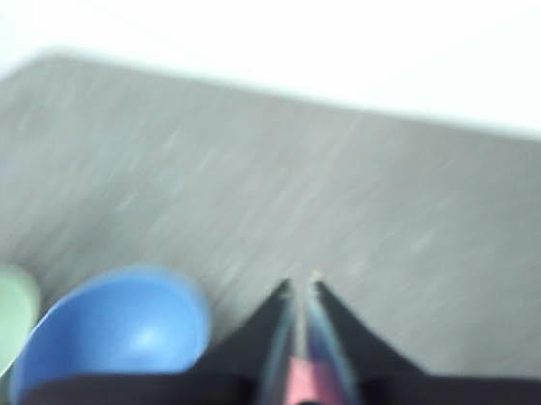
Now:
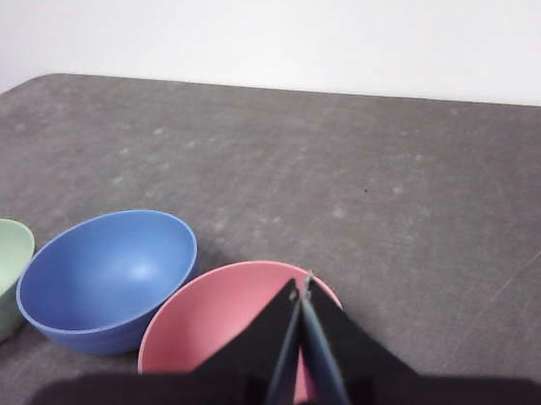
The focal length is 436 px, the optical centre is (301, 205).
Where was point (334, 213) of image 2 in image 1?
[352, 268]
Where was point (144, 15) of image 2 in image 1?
[158, 6]
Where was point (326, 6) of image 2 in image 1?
[357, 17]
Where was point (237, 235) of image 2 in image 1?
[247, 288]
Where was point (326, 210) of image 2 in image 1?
[343, 264]
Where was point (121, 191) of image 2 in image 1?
[128, 219]
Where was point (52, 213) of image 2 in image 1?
[55, 242]
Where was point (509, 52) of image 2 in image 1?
out of view
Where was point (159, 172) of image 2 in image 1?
[168, 198]
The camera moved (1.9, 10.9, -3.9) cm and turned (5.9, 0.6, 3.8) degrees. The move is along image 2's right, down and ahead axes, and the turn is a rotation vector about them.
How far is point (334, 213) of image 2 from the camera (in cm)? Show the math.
Match in image 1: (352, 268)
Lens distortion: small
Corrected for the turn = (352, 268) rotated by (-5.9, -0.6, -3.8) degrees = (354, 311)
Parallax in y = 311 - 213 = 98 px
Pixels from centre = 311 - 205 = 106 px
Depth = (focal length × move down - pixels from centre × move ahead) / parallax = (436 × 10.9 - 106 × (-3.9)) / 98 = (4752.4 - (-413.4)) / 98 = 5165.8 / 98 = 52.7 cm
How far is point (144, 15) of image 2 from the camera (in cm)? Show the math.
Match in image 1: (158, 6)
Lens distortion: small
Corrected for the turn = (158, 6) rotated by (-5.9, -0.6, -3.8) degrees = (148, 67)
Parallax in y = 67 - 15 = 52 px
Pixels from centre = 67 - 205 = -138 px
Depth = (focal length × move down - pixels from centre × move ahead) / parallax = (436 × 10.9 - (-138) × (-3.9)) / 52 = (4752.4 - 538.2) / 52 = 4214.2 / 52 = 81.0 cm
